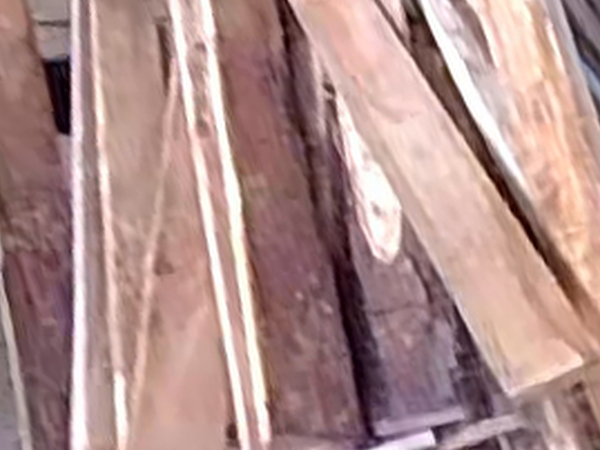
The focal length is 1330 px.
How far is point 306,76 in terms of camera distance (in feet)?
3.19

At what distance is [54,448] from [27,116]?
315mm

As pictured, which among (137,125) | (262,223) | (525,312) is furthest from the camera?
(137,125)

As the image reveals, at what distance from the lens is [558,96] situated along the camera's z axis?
0.87 m

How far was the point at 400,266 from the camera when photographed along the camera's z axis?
83.3cm

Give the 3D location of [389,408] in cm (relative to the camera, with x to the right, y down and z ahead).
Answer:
(5.0, 10.4, 75.7)

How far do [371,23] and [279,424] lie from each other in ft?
1.31

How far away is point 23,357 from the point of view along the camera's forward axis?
802 mm

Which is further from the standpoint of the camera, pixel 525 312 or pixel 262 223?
pixel 262 223

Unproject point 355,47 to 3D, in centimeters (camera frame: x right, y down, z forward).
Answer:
(4.0, -12.8, 96.9)

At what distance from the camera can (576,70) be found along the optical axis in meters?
0.90

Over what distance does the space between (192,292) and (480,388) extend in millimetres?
179

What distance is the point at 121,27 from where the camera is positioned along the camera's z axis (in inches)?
39.58

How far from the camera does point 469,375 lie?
2.538ft

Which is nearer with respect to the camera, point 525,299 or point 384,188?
point 525,299

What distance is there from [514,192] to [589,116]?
0.232 feet

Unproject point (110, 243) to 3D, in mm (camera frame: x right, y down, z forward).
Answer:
(-120, 12, 837)

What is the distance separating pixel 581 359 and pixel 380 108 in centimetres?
26.4

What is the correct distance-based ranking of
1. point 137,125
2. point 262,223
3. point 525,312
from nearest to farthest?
point 525,312 → point 262,223 → point 137,125

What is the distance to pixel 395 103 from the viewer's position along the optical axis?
91.0 centimetres

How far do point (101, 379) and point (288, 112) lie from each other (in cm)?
25.7

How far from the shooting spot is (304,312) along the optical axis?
778 mm
